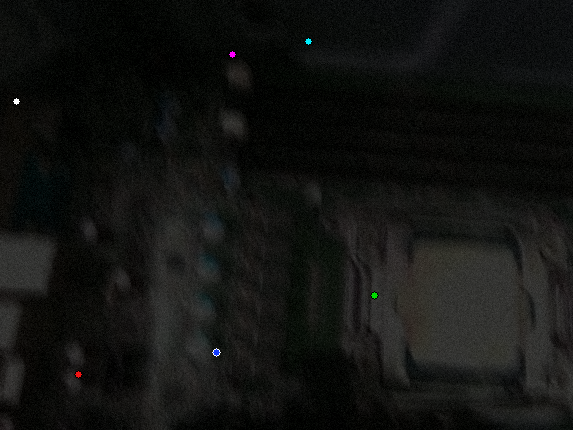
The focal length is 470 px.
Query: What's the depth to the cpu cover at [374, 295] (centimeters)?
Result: 16.6
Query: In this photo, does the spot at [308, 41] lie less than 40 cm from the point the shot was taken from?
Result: Yes
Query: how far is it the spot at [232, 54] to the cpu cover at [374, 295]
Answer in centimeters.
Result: 10.9
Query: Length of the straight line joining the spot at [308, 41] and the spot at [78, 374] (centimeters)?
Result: 14.5
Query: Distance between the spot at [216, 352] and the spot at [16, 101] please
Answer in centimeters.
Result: 11.1
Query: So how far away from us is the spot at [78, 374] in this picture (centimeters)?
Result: 15.5
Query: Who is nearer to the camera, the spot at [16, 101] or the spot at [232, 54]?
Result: spot at [16, 101]
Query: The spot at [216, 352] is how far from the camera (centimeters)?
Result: 16.8
